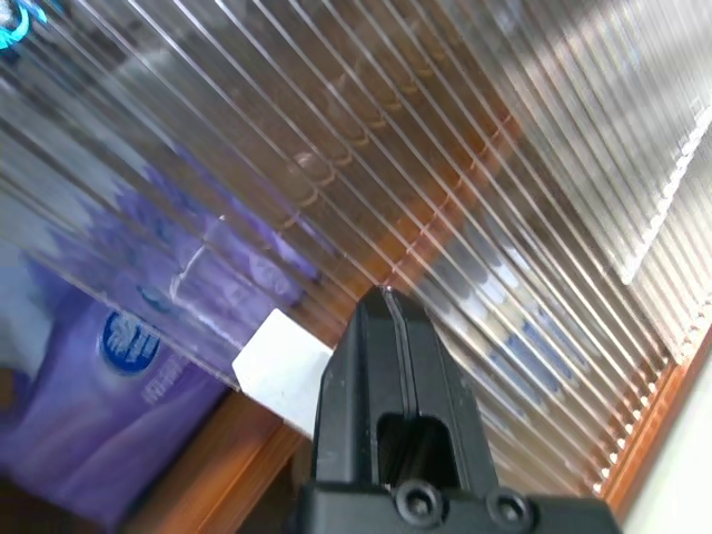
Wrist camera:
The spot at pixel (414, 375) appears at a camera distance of 7.4 centimeters.
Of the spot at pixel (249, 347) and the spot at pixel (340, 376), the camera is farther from the spot at pixel (249, 347).
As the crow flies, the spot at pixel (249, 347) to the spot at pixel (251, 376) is 0.6 centimeters.
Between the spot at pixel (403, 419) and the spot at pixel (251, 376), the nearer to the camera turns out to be the spot at pixel (403, 419).
